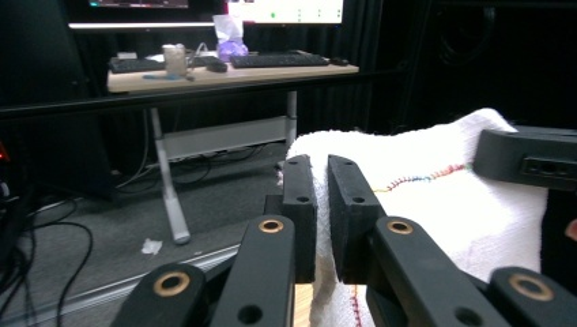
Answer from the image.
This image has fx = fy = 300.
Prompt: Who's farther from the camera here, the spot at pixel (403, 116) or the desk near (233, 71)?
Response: The spot at pixel (403, 116)

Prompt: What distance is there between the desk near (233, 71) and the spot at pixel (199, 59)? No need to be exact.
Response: Around 0.2 metres

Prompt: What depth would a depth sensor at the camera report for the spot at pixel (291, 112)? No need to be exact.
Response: Around 1.7 metres

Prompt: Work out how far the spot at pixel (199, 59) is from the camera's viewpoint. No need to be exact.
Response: Around 1.3 metres

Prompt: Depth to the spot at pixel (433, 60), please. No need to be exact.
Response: Around 1.3 metres

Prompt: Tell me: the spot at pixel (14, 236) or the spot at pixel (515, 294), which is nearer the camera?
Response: The spot at pixel (515, 294)

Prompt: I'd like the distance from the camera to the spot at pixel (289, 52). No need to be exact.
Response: Around 1.6 metres

